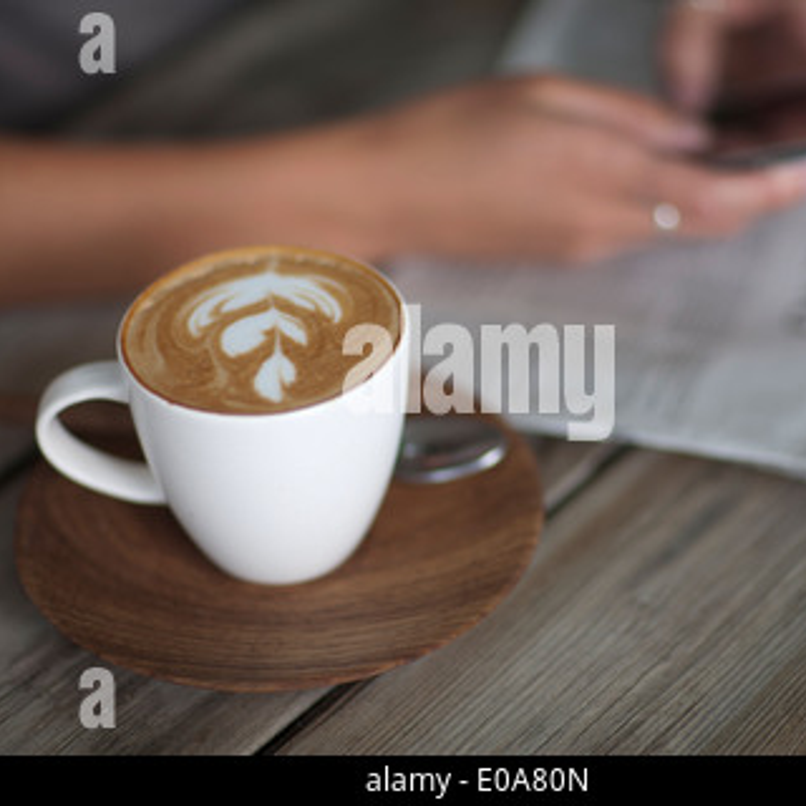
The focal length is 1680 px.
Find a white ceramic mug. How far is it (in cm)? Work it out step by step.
Pixel: (245, 467)
Edge pixels: (39, 442), (389, 482)
Apparent size = sqrt((389 - 39)**2 + (482 - 442)**2) = 352 px
Actual size ~ 10.0 cm
Depth = focal length * actual size / apparent size = 1680 * 10.0 / 352 = 47.7 cm
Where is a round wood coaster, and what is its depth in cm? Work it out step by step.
Pixel: (293, 623)
Edge pixels: (31, 593), (525, 567)
Apparent size = sqrt((525 - 31)**2 + (593 - 567)**2) = 495 px
Actual size ~ 14.5 cm
Depth = focal length * actual size / apparent size = 1680 * 14.5 / 495 = 49.2 cm
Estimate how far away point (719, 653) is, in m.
0.482
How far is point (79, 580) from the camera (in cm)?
49.2
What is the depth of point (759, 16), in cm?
73.8
